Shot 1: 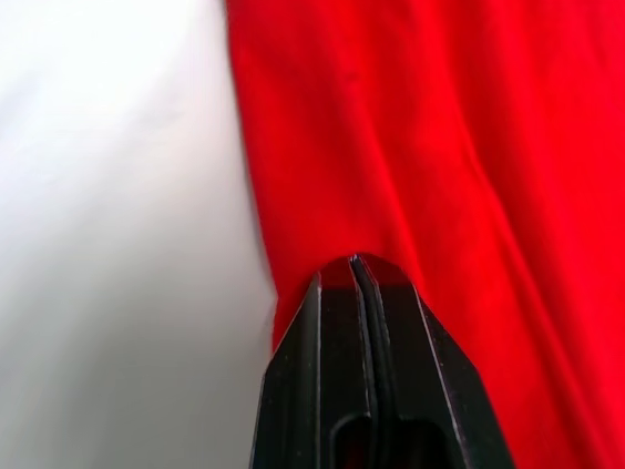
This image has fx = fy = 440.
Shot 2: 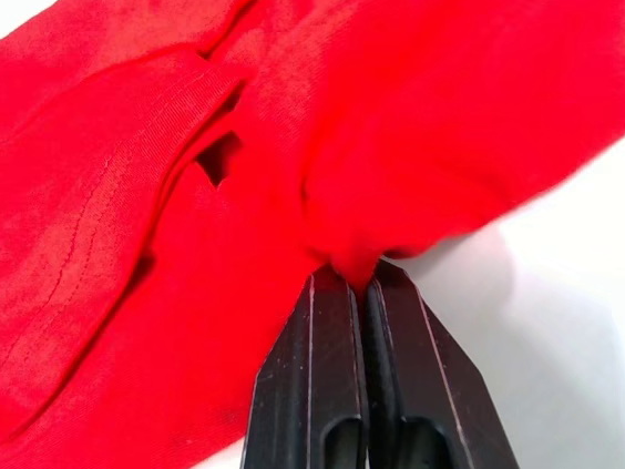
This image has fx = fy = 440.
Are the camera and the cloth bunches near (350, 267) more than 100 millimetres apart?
Nope.
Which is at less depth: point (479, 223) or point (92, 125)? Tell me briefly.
point (479, 223)
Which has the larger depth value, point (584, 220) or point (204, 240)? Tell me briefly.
Point (204, 240).
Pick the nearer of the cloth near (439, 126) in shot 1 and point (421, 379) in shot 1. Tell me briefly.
Point (421, 379) in shot 1, it seems.
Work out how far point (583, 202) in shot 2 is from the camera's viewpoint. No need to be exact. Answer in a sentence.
Point (583, 202) in shot 2 sits about 83 millimetres away.
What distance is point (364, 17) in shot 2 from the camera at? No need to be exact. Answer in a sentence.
Point (364, 17) in shot 2 sits about 92 millimetres away.
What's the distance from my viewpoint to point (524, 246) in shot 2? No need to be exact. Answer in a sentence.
I'd say 86 millimetres.
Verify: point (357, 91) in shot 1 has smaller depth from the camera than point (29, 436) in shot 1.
Nope.
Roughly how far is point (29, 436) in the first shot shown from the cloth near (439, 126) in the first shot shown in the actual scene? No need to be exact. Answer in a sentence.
They're about 113 millimetres apart.
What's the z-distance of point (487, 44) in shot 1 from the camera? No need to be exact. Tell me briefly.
Looks like 116 millimetres.
